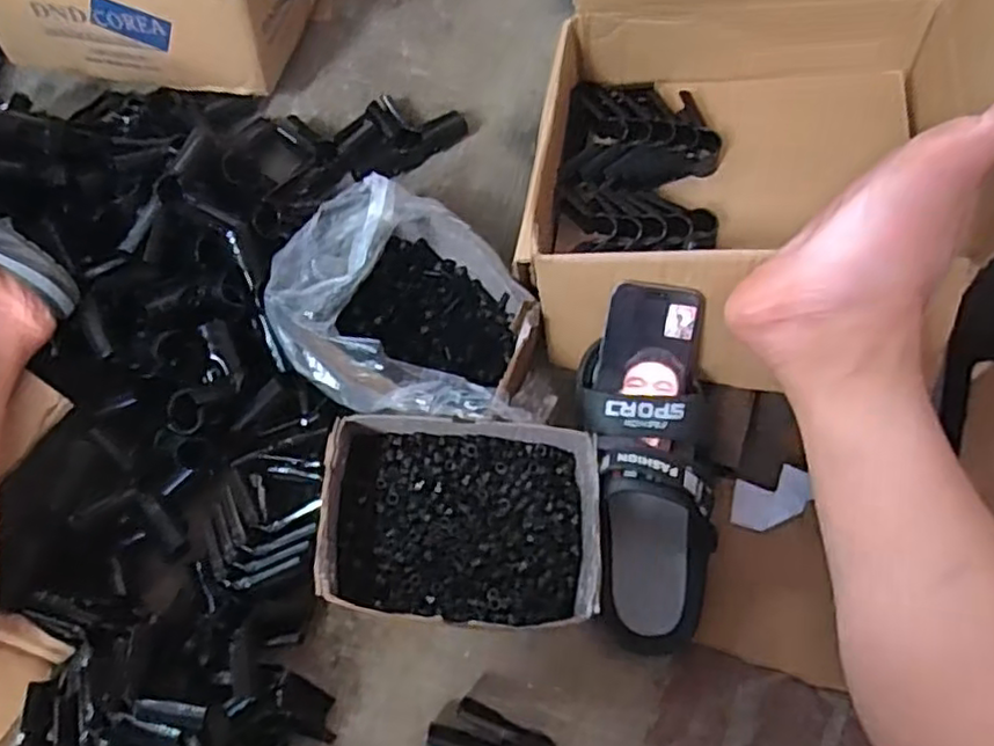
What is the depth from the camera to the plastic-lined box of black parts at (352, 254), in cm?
65.6
